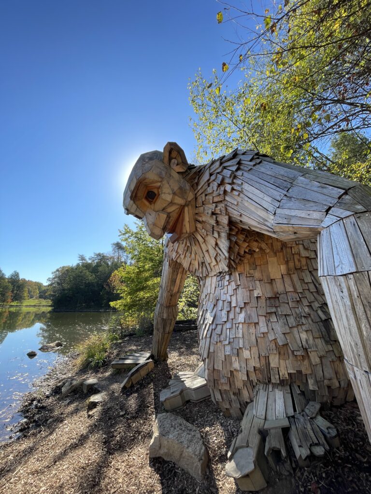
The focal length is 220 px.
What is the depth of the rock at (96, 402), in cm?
316.2
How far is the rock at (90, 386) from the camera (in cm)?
404.7
